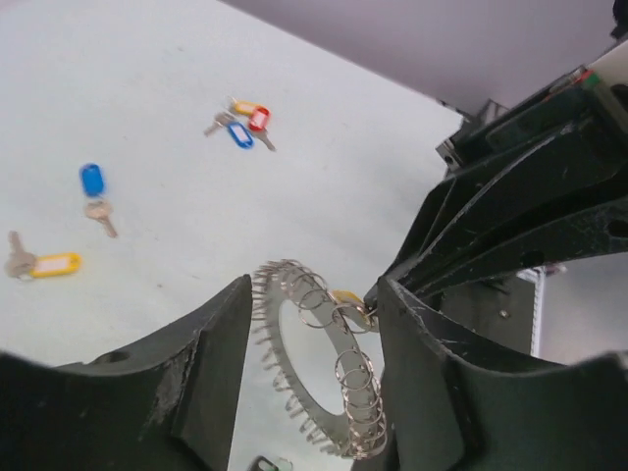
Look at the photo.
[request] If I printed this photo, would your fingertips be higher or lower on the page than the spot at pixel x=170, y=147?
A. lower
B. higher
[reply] A
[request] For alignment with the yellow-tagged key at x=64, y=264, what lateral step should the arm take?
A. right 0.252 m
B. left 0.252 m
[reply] B
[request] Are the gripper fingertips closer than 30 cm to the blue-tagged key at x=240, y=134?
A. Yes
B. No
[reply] B
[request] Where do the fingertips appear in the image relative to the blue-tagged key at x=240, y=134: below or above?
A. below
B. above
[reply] A
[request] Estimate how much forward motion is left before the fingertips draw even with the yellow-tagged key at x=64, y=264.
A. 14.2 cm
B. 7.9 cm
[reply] A
